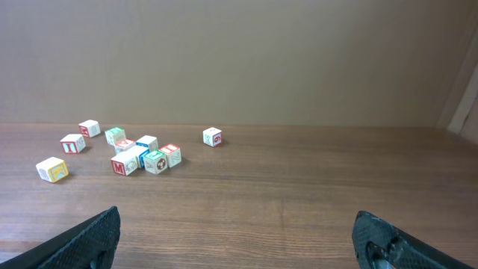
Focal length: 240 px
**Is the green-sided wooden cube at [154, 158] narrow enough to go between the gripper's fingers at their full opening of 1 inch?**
no

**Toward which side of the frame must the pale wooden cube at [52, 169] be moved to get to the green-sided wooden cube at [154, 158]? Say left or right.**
right

